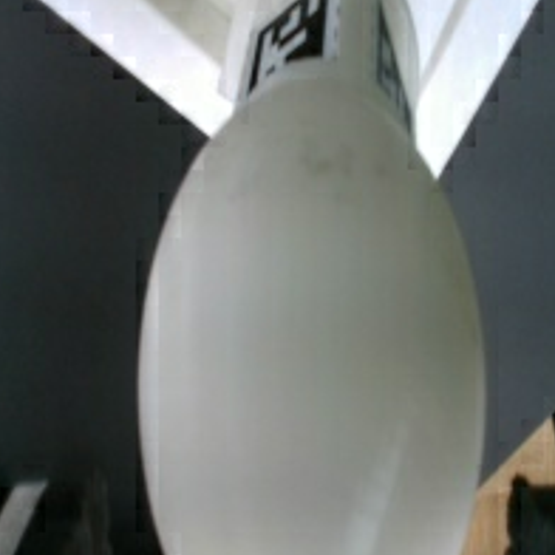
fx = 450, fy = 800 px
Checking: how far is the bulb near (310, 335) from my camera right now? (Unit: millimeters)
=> 64 millimeters
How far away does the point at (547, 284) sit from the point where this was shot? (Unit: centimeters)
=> 24.6 centimeters
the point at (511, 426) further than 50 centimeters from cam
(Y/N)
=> N
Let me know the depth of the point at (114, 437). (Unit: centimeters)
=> 34.9 centimeters
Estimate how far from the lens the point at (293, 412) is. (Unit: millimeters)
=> 64 millimeters
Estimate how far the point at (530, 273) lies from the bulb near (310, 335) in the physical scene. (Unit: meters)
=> 0.224 meters
